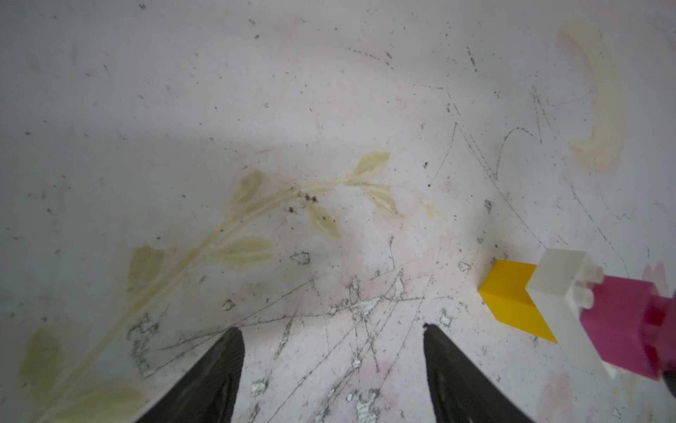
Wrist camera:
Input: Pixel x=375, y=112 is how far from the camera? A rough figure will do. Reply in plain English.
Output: From the viewpoint of this photo, pixel x=375, y=112 is 153 mm away.
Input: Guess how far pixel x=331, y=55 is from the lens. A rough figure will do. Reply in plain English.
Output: The camera sees pixel x=331, y=55 at a depth of 144 mm.
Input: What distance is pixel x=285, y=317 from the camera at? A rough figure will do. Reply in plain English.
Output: The depth of pixel x=285, y=317 is 125 mm.
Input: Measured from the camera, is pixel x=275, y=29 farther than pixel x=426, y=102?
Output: No
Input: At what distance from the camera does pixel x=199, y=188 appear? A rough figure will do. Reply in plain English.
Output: Pixel x=199, y=188 has a depth from the camera of 114 mm.
